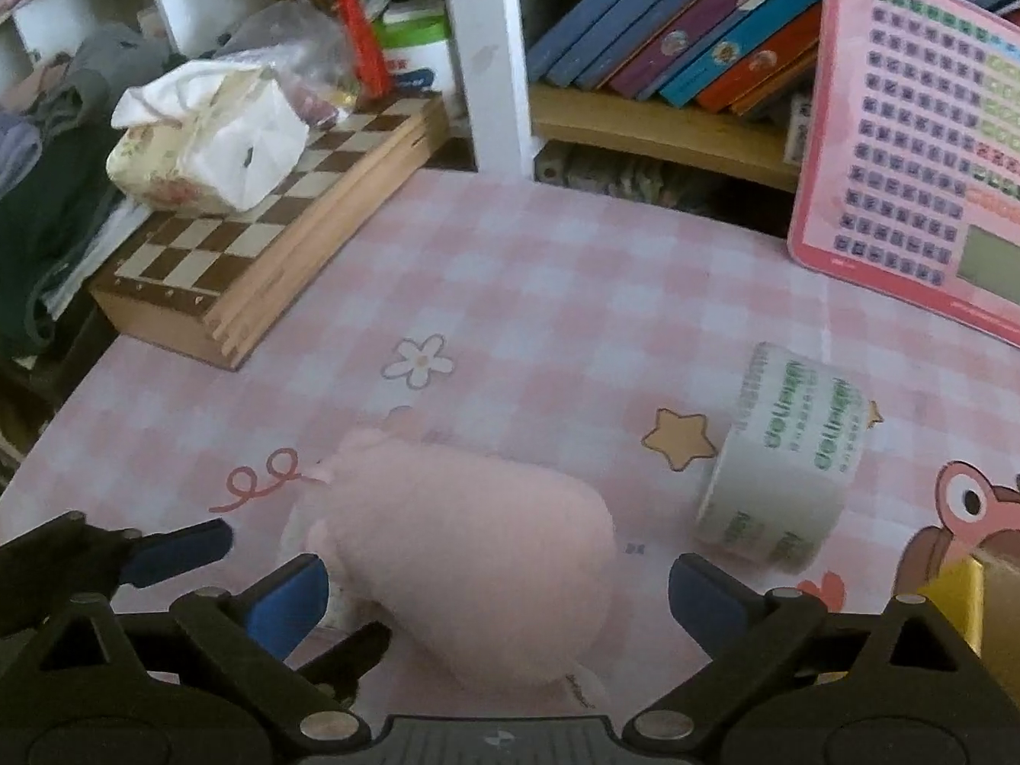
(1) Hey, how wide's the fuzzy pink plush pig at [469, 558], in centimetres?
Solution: I'd say 6.7 centimetres.
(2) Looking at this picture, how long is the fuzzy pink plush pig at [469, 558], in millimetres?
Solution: It's about 99 millimetres long.
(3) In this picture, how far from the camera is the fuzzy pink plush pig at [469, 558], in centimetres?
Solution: Roughly 16.2 centimetres.
